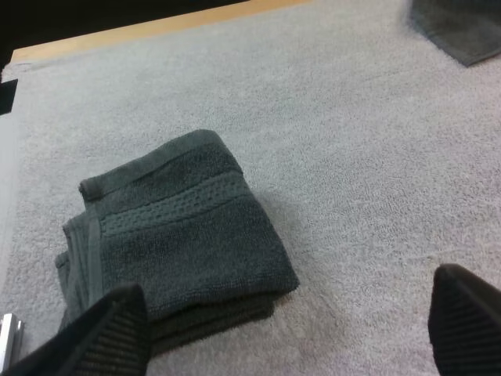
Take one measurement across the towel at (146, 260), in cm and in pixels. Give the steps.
Actual size ≈ 15.4 cm
Edges: (64, 297), (262, 209)
Size in pixels = √((262 - 64)² + (297 - 209)²) = 217 px
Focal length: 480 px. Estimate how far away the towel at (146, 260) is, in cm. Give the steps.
Depth = focal length · actual size / size in pixels = 480 · 15.4 / 217 = 34.1 cm
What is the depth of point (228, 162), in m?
0.371
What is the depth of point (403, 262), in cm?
36.0
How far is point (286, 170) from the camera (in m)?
0.432
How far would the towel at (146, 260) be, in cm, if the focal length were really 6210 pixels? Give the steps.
Depth = focal length · actual size / size in pixels = 6210 · 15.4 / 217 = 440.7 cm
